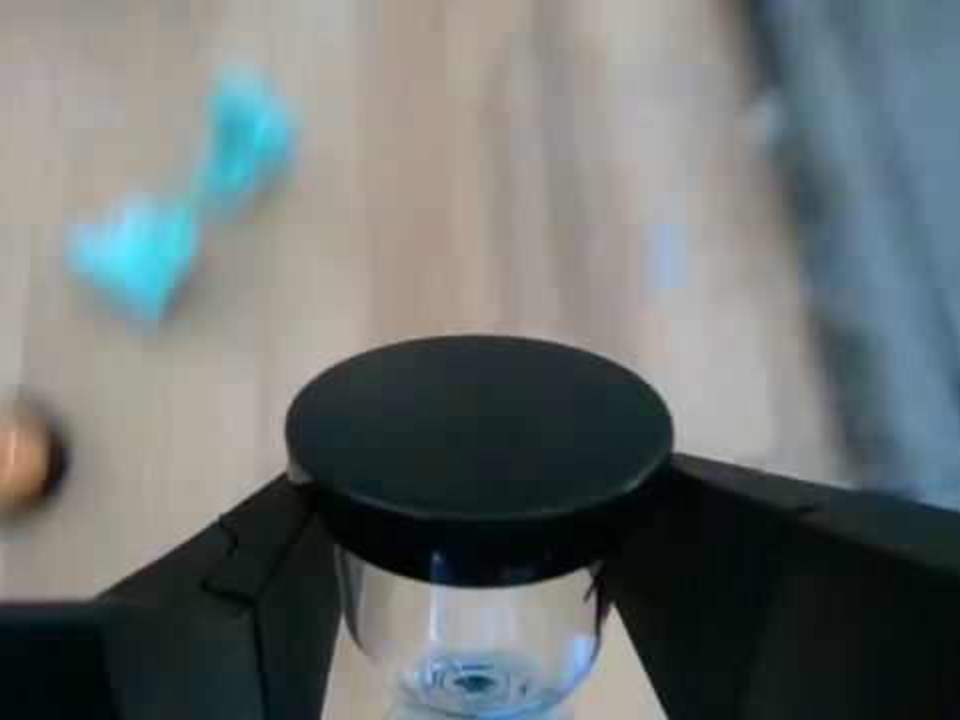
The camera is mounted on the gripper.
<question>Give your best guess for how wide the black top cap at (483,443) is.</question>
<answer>Maybe 1.7 in.</answer>
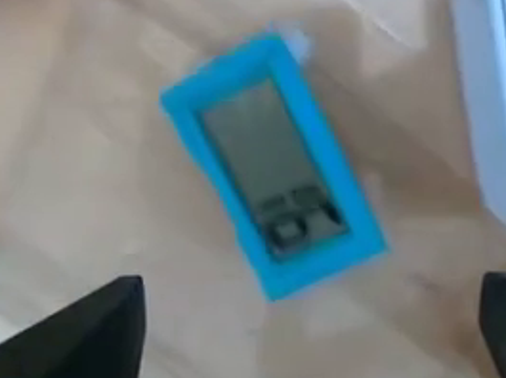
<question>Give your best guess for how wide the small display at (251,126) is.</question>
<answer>Maybe 0.8 in.</answer>
